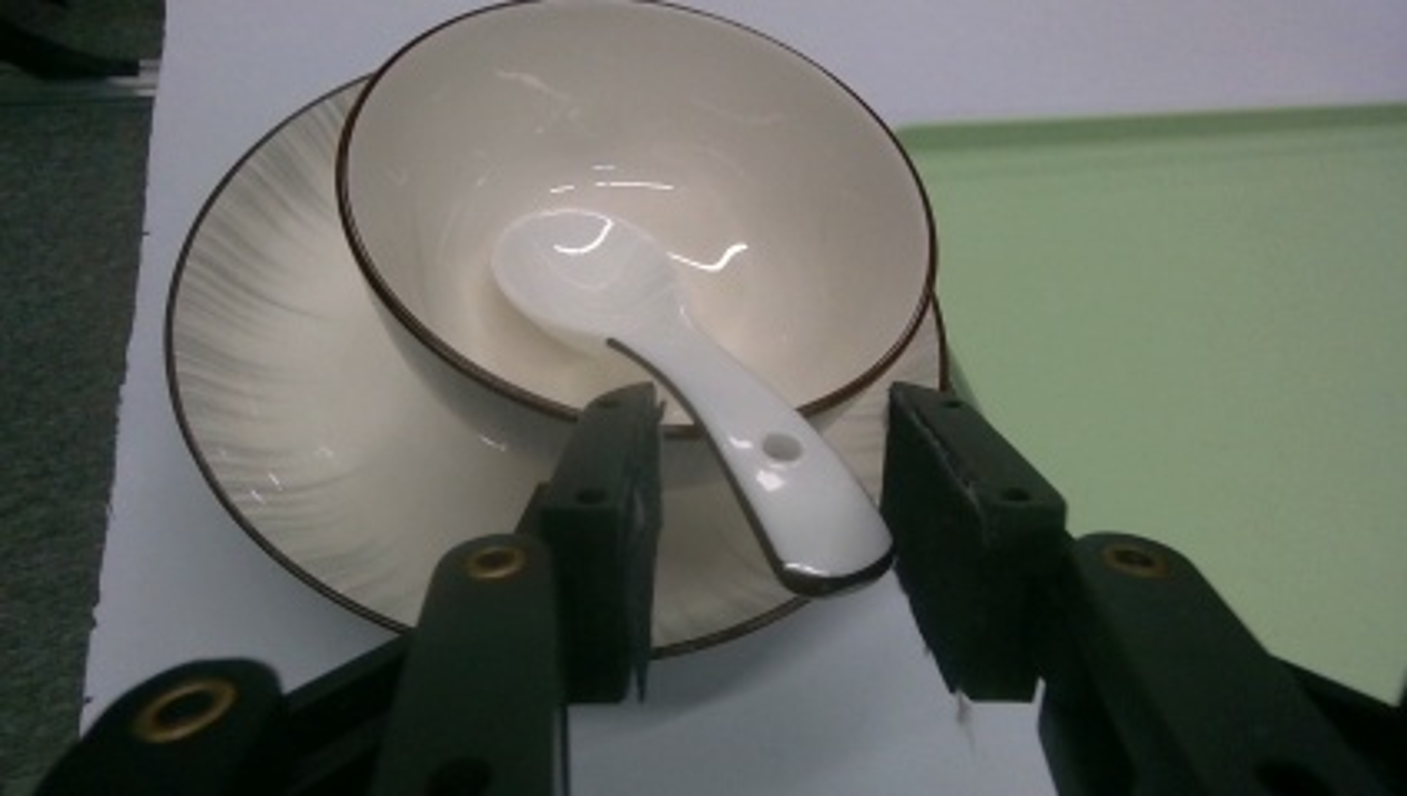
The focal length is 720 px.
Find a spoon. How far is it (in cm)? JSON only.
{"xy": [582, 273], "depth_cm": 17.1}
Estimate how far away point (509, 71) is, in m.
0.164
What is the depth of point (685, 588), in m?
0.149
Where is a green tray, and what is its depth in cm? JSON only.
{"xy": [1176, 250], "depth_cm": 26.8}
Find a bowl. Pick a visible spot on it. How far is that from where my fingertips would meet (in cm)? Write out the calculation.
Where the fingertips would meet: pixel (769, 439), depth: about 11.2 cm
Bowl: pixel (632, 111), depth: about 17.8 cm
Forward = object depth - fingertip depth = 17.8 - 11.2 = 6.6 cm
Right of the fingertips: about -2.8 cm
Down from the fingertips: about -7.7 cm
Straight-line distance = sqrt(forward^2 + right^2 + down^2) = sqrt(6.6^2 + (-2.8)^2 + (-7.7)^2) = 10.5 cm
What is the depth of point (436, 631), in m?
0.060
